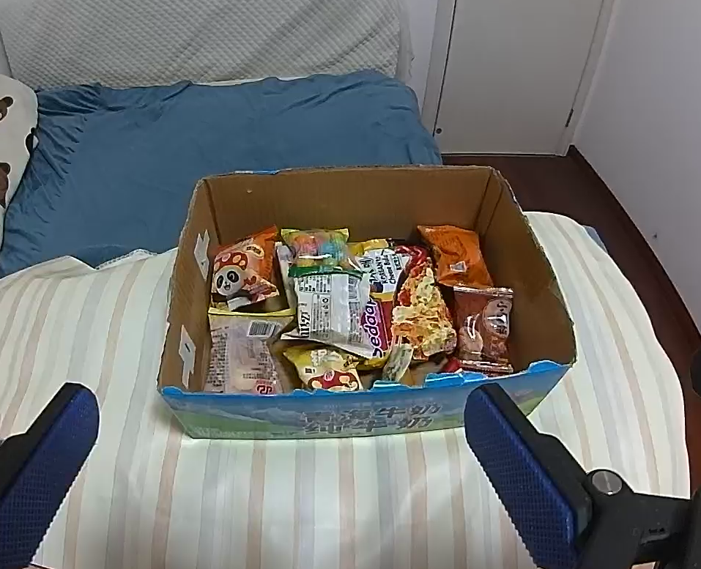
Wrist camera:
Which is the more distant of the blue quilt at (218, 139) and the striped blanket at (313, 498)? the blue quilt
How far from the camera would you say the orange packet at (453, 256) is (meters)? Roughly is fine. 0.47 meters
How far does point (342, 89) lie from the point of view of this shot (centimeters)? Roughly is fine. 141 centimeters
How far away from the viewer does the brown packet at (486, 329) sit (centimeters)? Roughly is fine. 43 centimeters
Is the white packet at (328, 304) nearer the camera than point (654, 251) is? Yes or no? yes
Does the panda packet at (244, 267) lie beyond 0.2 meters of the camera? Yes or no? yes
